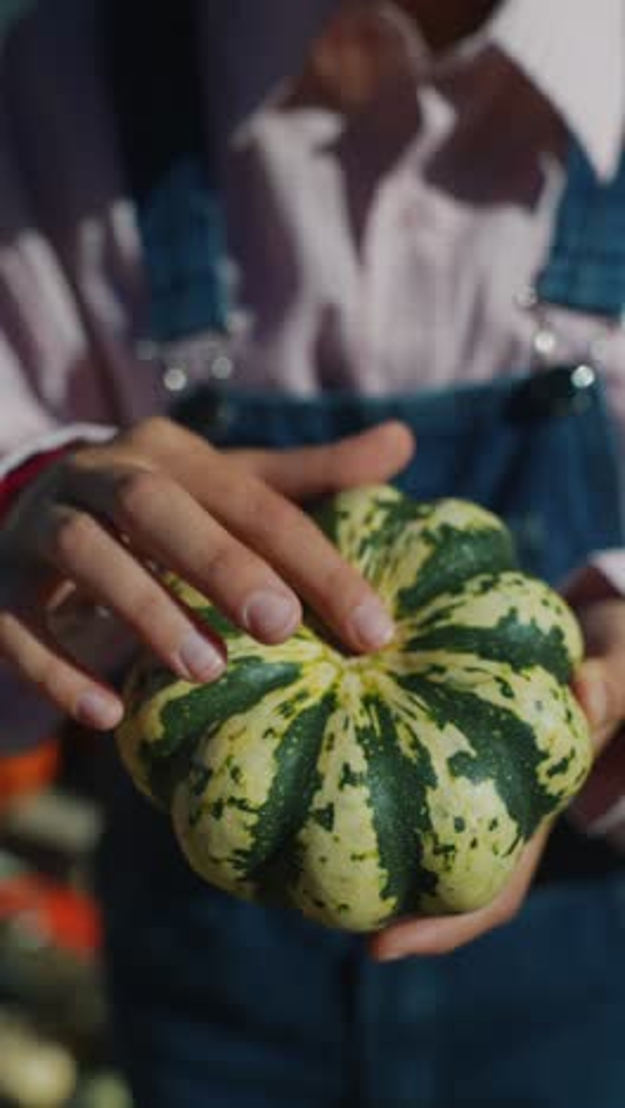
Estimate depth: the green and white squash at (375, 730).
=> The estimated depth of the green and white squash at (375, 730) from the camera is 0.586 m.
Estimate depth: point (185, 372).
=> The estimated depth of point (185, 372) from the camera is 0.715 m.
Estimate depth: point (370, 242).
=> The estimated depth of point (370, 242) from the camera is 0.715 m.
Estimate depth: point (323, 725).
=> The estimated depth of point (323, 725) from the camera is 0.589 m.
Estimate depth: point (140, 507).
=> The estimated depth of point (140, 507) from the camera is 0.574 m.
